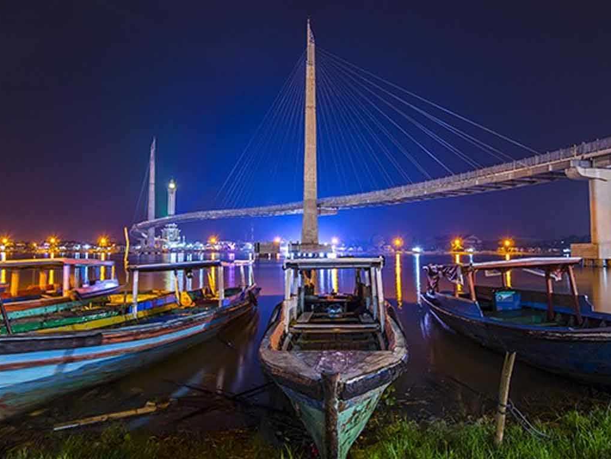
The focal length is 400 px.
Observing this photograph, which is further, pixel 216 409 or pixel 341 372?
pixel 216 409

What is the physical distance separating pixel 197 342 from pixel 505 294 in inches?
326

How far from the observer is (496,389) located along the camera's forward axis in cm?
689

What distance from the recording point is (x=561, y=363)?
6608 mm

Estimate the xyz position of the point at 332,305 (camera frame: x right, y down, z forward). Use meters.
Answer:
(0.77, 2.16, 11.22)

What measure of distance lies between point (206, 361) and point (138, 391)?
201cm

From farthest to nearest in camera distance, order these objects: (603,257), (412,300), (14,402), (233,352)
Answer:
(603,257), (412,300), (233,352), (14,402)

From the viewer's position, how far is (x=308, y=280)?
15.2 m

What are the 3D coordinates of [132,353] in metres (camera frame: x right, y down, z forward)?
(-3.11, 2.25, 7.38)

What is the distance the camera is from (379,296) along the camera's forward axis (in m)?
7.42

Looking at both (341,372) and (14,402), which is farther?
(14,402)

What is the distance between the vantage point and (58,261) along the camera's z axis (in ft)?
37.3

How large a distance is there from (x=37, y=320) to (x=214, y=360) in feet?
13.1

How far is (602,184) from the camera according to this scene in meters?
34.1

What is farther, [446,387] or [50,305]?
[50,305]

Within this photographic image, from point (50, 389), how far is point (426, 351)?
7.76 meters

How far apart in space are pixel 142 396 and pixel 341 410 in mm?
4562

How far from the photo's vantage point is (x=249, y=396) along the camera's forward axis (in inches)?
274

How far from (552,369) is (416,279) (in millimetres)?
26654

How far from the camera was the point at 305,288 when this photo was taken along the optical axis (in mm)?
13450

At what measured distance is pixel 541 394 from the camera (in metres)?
6.44

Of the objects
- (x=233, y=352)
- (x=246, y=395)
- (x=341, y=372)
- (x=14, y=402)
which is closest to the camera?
(x=341, y=372)

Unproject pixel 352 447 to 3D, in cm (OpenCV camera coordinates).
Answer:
(58, 264, 478)
